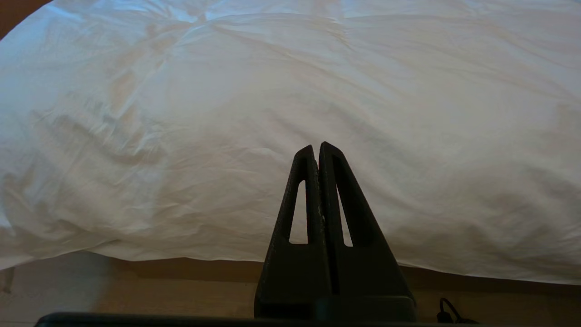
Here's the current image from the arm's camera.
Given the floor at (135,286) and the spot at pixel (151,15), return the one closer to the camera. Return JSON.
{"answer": "spot at pixel (151,15)"}
